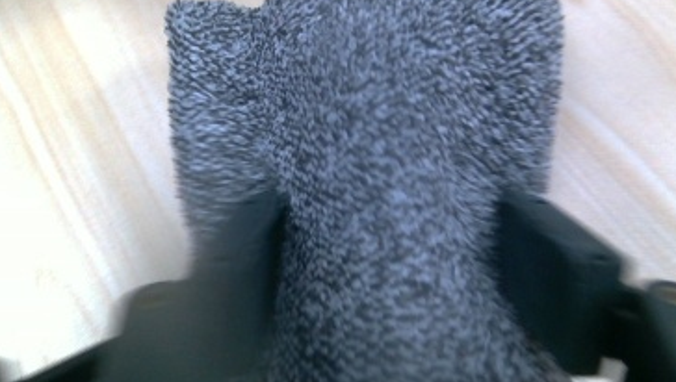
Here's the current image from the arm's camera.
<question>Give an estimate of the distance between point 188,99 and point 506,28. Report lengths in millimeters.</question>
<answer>76 mm</answer>
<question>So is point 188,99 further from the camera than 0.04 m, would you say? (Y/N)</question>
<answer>Y</answer>
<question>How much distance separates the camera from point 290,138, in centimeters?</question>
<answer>9.2 cm</answer>
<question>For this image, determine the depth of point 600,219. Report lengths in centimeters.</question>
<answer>11.0 cm</answer>
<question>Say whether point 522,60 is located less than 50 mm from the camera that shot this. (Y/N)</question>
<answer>N</answer>
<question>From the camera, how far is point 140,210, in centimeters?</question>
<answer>12.0 cm</answer>
